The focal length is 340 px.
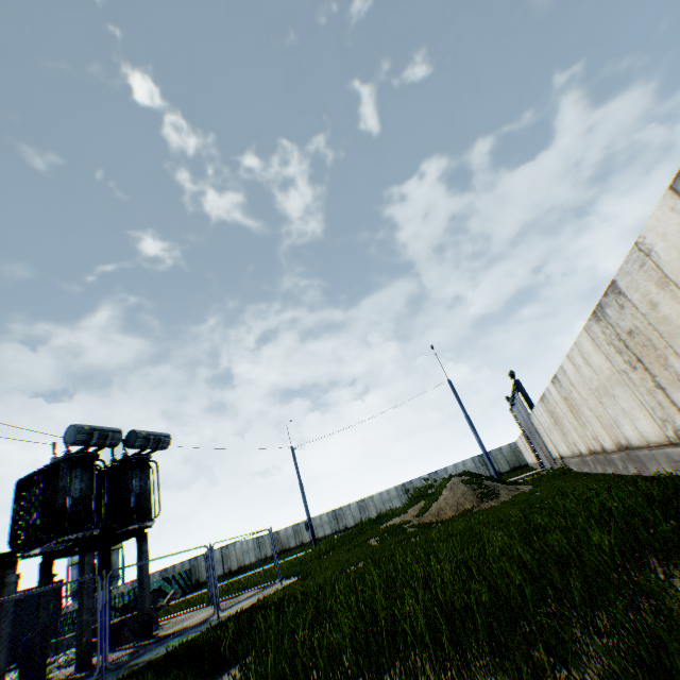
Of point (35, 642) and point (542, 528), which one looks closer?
point (542, 528)

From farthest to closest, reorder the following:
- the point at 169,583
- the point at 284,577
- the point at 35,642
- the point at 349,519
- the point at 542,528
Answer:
the point at 349,519, the point at 169,583, the point at 284,577, the point at 35,642, the point at 542,528

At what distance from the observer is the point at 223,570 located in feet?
130

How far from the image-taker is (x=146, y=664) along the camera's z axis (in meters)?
7.78

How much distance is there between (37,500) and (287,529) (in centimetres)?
4519

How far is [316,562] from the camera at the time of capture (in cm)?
1583

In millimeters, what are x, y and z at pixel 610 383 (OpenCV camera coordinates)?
(6673, 1062, 8391)

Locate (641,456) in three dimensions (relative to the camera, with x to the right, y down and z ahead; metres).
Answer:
(7.67, 2.96, 8.66)

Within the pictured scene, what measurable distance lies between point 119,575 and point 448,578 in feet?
238

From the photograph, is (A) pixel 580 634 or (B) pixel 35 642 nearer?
(A) pixel 580 634

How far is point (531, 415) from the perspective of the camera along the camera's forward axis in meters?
21.8

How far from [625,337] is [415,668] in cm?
686

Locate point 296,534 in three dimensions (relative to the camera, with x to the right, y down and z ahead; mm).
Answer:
(-6328, 28672, 50000)

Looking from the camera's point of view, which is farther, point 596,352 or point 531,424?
point 531,424

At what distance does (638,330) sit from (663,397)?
4.87 ft

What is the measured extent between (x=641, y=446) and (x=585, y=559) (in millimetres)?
6453

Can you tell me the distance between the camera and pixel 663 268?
488 centimetres

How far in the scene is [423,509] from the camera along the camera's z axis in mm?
18094

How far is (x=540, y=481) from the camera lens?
1761 cm

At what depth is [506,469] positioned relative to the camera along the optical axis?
138 feet

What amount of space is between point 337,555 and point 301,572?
5.98 ft

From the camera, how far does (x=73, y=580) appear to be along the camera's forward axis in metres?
8.08

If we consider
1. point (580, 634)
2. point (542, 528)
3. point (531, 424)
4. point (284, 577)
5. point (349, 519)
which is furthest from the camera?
point (349, 519)
